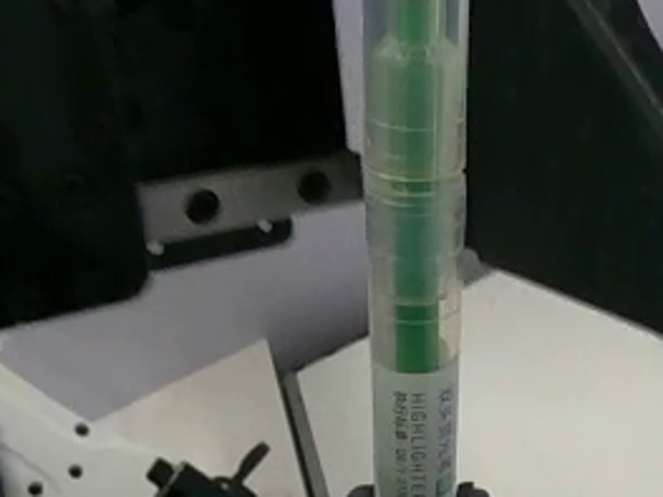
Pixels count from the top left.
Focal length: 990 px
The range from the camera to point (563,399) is 621 millimeters.
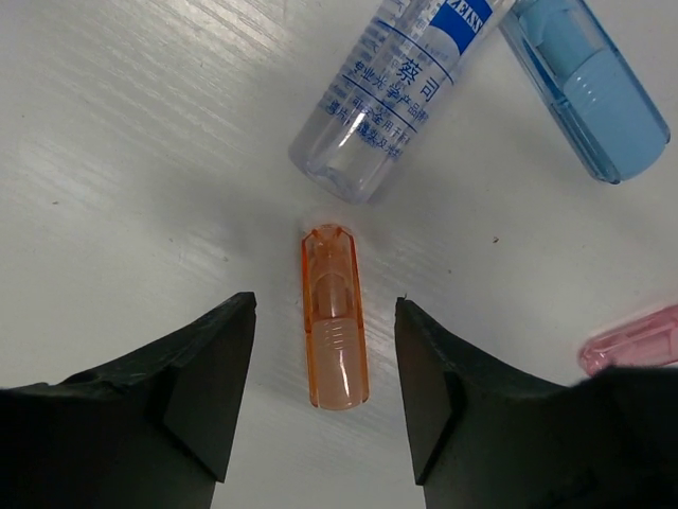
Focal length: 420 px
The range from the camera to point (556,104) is 147 millimeters.
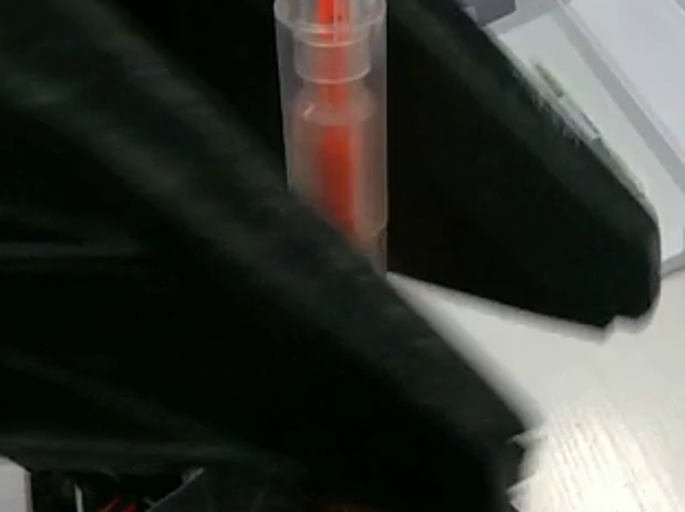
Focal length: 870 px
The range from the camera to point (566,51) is 635 millimeters.
